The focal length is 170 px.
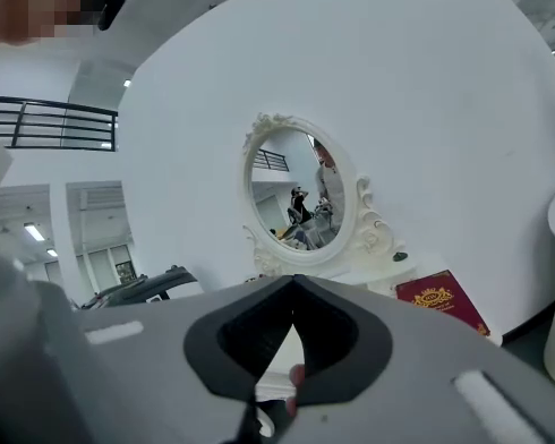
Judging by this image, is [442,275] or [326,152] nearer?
[442,275]

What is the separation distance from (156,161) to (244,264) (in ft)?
3.50

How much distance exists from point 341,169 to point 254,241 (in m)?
0.57

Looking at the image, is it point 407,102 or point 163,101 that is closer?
point 407,102

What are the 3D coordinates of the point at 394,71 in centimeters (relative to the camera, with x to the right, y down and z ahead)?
(46.9, -59.7, 43.5)

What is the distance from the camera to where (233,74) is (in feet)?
2.51

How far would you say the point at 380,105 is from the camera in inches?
19.86

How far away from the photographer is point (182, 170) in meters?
1.06

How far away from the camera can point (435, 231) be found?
0.50m

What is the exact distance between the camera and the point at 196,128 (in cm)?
94.9

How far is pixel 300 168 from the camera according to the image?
76.9 cm

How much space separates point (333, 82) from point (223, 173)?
72.4 cm

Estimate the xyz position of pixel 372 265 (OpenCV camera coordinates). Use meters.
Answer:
(0.353, 0.175, 0.593)

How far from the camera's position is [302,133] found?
28.03 inches

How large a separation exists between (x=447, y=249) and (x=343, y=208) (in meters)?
0.46

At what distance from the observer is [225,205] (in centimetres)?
94.9

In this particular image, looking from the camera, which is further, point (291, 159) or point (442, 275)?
point (291, 159)

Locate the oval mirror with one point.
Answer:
[301, 190]
